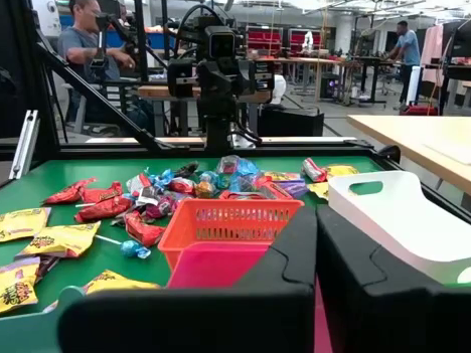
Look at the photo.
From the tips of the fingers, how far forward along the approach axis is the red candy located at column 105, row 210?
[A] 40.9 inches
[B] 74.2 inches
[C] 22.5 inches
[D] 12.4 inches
D
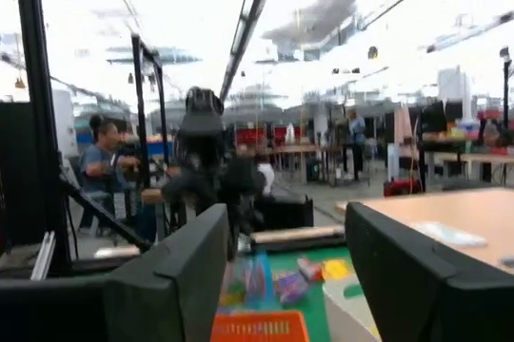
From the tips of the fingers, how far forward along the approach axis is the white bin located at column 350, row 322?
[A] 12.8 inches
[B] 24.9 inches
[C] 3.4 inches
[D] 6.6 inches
D
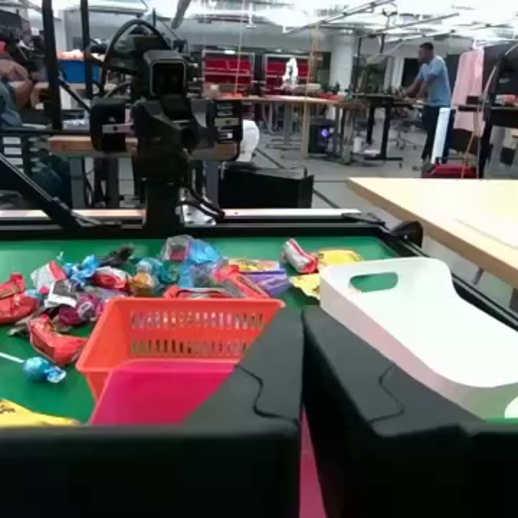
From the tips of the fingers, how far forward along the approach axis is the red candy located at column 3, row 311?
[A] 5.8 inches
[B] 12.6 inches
B
